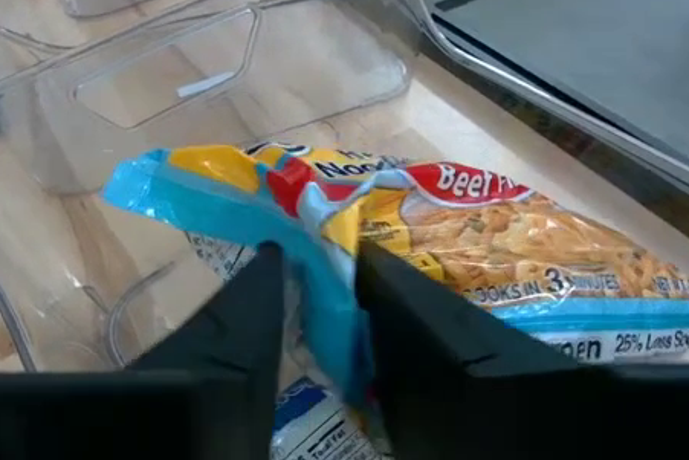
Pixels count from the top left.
Q1. Which side of the image has the snack bag seen at (x=536, y=263) in it, left or right?
A) left B) right
A1. B) right

Q2. Would taping a card over the left half of the image leave the snack bag seen at (x=536, y=263) mostly uncovered?
A) yes B) no
A2. A) yes

